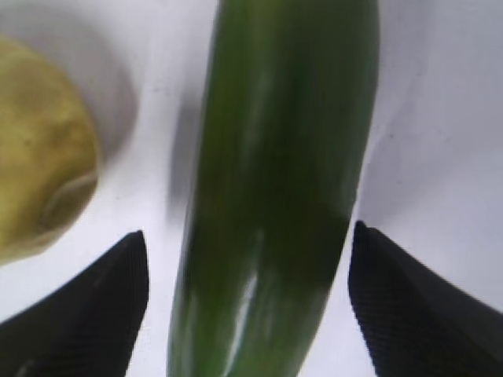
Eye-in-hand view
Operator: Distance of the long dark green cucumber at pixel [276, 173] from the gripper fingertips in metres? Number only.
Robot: 0.037
